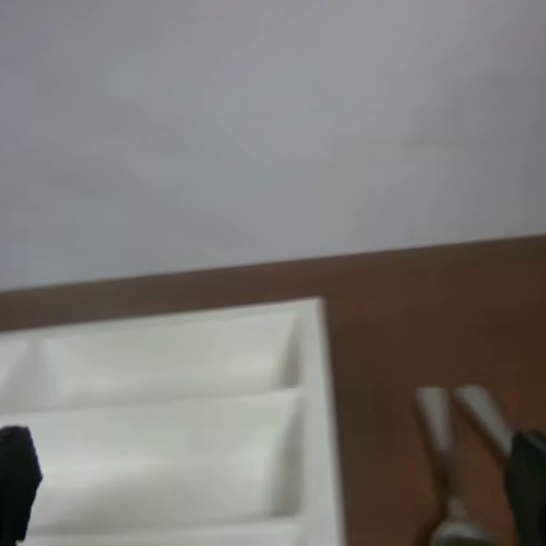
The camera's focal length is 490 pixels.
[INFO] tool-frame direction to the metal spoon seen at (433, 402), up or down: down
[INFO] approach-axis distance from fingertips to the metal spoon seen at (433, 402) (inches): 9
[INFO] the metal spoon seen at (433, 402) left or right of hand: right
